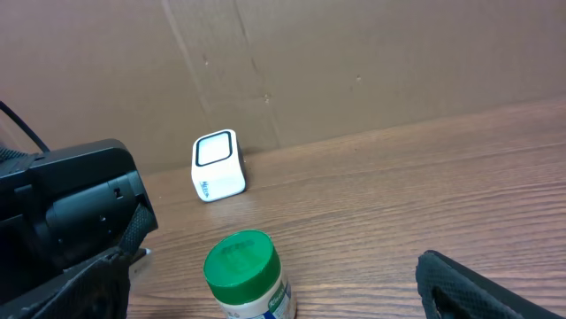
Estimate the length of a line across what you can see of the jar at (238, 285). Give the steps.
Real size ≈ 6.1 cm
Opposite edges: (215, 296), (282, 267)
Size in pixels = √((282 - 215)² + (296 - 267)²) = 73 px
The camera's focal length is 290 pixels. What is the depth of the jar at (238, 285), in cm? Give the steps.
Distance = focal length · real size / size in pixels = 290 · 6.1 / 73 = 24.2 cm
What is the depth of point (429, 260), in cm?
8.8
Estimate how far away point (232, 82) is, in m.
0.611
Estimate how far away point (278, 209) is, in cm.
44.9
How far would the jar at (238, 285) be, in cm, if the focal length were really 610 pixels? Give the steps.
Distance = focal length · real size / size in pixels = 610 · 6.1 / 73 = 51.0 cm
